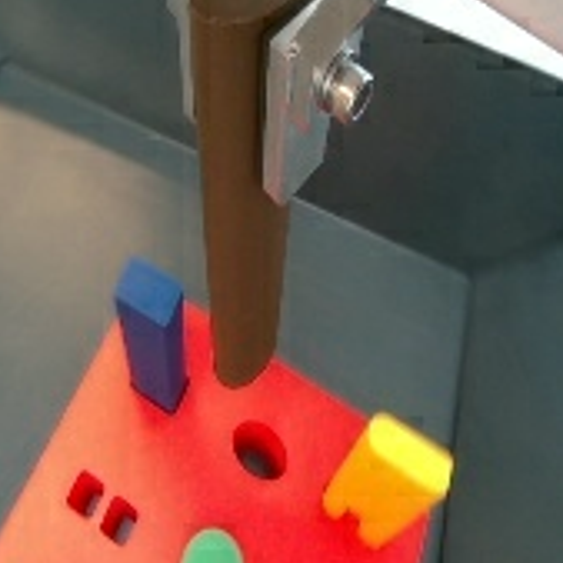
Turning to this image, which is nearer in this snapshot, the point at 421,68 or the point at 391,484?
the point at 391,484

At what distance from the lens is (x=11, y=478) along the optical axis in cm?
36.1

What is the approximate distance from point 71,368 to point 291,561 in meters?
0.198

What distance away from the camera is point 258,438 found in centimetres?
36.8

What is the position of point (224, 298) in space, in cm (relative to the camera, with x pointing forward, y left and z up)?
(18.9, 2.1, -0.4)

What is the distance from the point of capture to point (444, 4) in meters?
0.404

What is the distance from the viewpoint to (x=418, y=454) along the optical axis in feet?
0.836

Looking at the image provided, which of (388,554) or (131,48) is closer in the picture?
(388,554)

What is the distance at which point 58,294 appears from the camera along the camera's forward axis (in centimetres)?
41.7

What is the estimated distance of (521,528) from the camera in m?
0.360

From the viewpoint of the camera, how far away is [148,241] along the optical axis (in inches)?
17.64

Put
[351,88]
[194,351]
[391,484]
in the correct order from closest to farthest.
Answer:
1. [351,88]
2. [391,484]
3. [194,351]

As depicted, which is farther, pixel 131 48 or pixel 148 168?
pixel 148 168

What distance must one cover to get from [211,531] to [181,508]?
0.187 ft

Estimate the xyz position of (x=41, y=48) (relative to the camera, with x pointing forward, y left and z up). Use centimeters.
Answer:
(47.5, 23.4, 17.1)

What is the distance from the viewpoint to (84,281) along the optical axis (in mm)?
425

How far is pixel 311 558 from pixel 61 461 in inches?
6.38

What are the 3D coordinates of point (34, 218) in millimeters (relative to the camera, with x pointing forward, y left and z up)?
(440, 219, 42)

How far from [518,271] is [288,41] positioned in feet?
1.281

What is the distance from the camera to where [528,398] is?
396 mm

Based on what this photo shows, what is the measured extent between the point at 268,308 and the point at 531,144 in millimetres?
286

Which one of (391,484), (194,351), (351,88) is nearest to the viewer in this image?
(351,88)

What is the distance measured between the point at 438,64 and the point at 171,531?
30.4 cm
